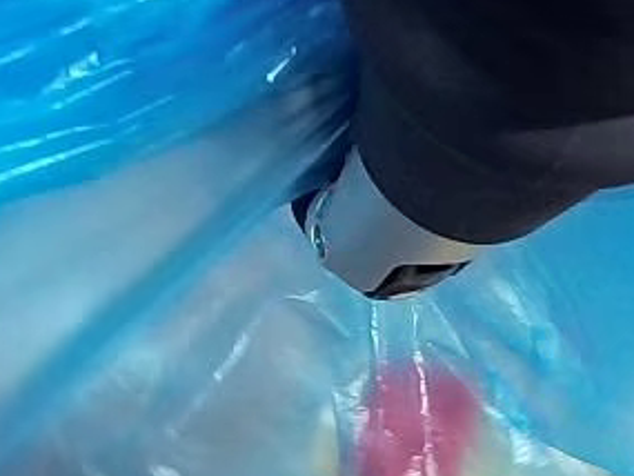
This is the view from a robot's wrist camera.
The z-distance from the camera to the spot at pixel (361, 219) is 8.6cm.
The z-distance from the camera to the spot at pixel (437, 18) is 5.9cm.
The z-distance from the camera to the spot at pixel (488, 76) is 6.1cm.
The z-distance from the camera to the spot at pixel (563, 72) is 5.7cm.
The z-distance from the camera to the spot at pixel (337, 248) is 9.8cm.
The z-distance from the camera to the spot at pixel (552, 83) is 5.9cm.
